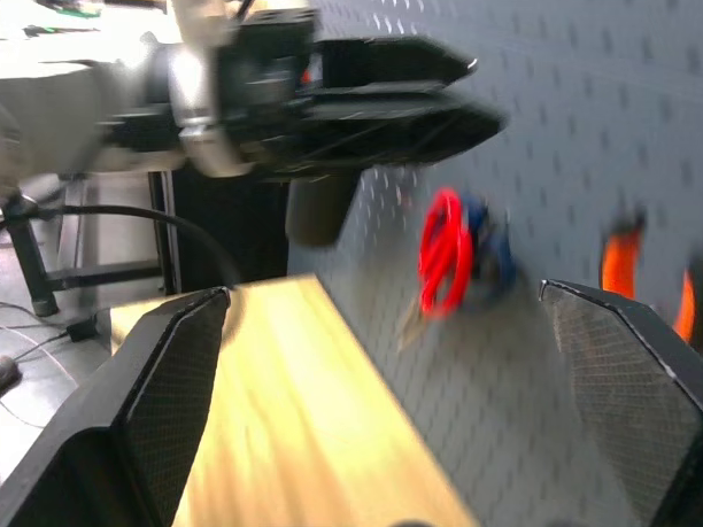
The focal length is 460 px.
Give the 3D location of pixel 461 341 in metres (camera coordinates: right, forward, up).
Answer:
(0.093, 0.385, -0.066)

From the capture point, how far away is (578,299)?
9.2 cm

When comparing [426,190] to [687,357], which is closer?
[687,357]

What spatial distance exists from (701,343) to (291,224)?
1.101 ft

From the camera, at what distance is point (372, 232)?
51.1 centimetres

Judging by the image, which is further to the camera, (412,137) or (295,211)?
(295,211)

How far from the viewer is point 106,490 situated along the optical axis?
62 mm

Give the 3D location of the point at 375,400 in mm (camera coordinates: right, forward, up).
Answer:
(27, 510, -154)

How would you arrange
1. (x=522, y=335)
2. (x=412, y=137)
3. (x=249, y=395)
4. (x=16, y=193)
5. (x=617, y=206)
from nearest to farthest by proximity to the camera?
1. (x=412, y=137)
2. (x=16, y=193)
3. (x=617, y=206)
4. (x=522, y=335)
5. (x=249, y=395)

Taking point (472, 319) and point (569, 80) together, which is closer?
point (569, 80)

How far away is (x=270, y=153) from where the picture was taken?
18.4 cm

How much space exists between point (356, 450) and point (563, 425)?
222mm

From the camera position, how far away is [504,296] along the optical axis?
1.081ft

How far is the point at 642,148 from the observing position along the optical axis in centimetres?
23.4

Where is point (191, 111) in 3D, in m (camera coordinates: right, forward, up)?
(-0.063, 0.176, 0.060)

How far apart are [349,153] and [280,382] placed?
39.8 centimetres

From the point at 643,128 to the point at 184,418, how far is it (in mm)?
256

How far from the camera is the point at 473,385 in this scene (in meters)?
0.376

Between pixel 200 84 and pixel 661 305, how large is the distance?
0.806ft

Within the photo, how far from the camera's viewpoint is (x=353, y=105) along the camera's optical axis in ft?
0.561

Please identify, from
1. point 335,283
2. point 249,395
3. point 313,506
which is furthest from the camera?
point 335,283

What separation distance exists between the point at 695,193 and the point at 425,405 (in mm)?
311

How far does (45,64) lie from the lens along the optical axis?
0.589 ft
